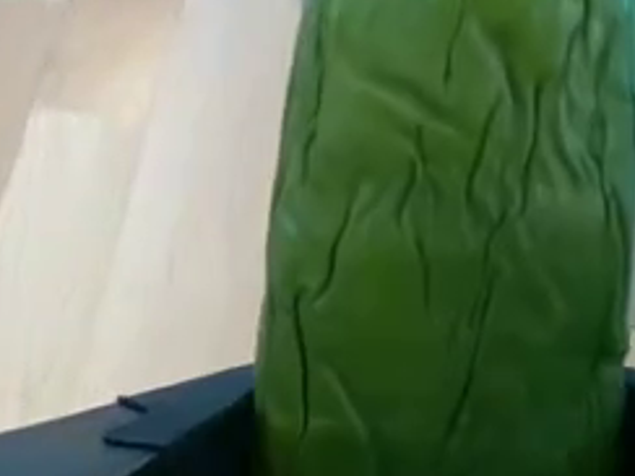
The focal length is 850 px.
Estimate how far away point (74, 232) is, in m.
0.331
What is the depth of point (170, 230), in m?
0.336
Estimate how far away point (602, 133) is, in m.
0.080
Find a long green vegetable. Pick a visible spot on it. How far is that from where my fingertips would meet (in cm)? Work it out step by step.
Where the fingertips would meet: at (444, 409), depth ≈ 11.0 cm
Long green vegetable: at (454, 196), depth ≈ 7.9 cm
Ahead = object depth − fingertip depth = 7.9 − 11.0 = -3.1 cm
Right of the fingertips ≈ -0.2 cm
Down from the fingertips ≈ -2.5 cm
Straight-line distance = √(ahead² + right² + down²) = √((-3.1)² + (-0.2)² + (-2.5)²) = 4.0 cm
